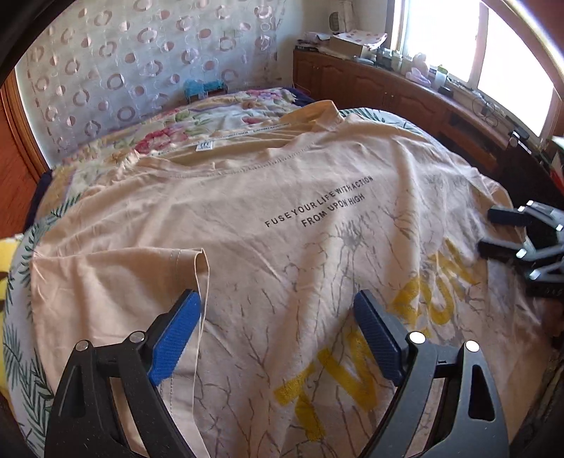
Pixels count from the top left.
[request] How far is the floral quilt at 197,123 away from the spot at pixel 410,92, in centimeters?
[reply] I'd say 117.2 centimeters.
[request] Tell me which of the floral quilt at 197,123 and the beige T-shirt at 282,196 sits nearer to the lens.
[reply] I'd say the beige T-shirt.
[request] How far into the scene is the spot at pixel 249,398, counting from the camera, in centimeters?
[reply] Around 8.5 centimeters.
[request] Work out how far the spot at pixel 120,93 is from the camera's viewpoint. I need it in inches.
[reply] About 42.1 inches.
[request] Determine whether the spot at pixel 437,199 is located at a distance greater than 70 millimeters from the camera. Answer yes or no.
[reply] Yes
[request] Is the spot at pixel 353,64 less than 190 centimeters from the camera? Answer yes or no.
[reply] Yes
